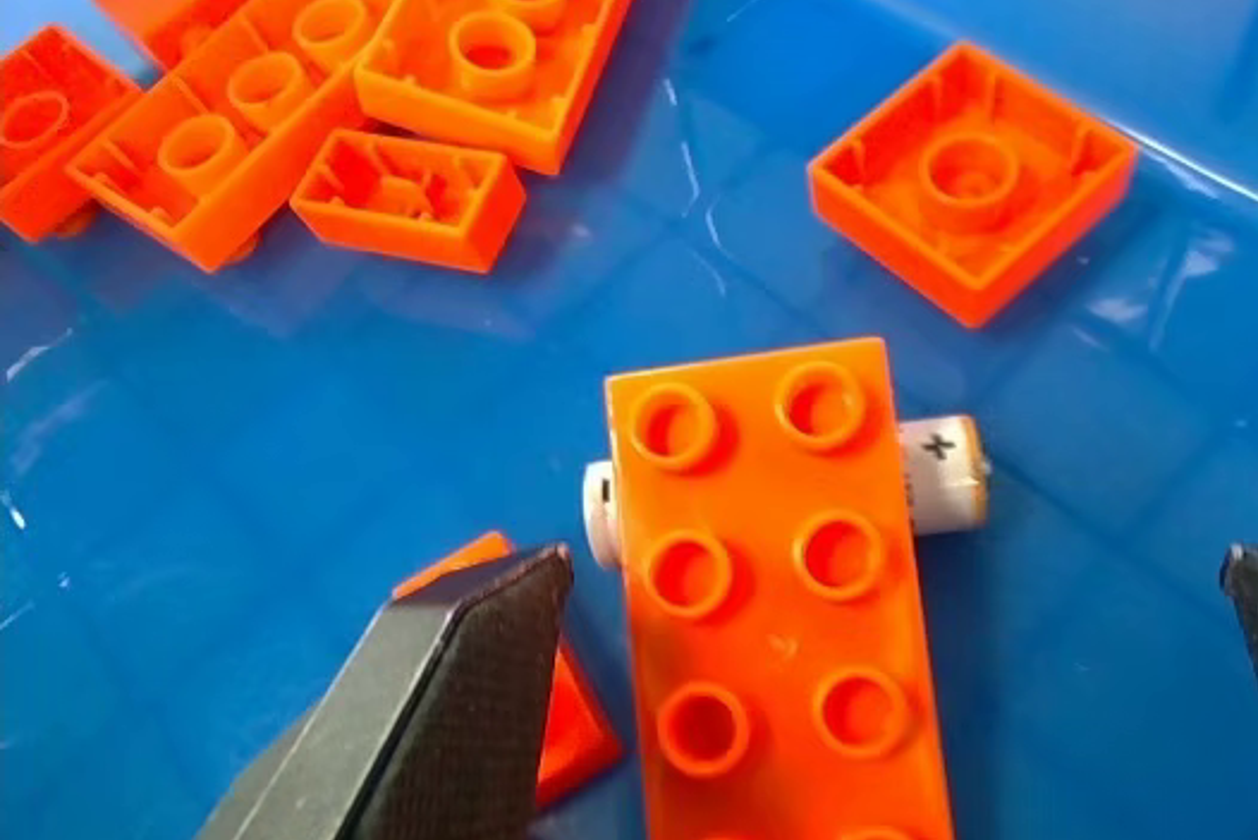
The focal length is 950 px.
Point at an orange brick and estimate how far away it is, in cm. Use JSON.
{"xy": [778, 640], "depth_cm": 9.7}
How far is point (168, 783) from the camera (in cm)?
12.3
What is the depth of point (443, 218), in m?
0.143
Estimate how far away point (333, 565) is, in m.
0.132
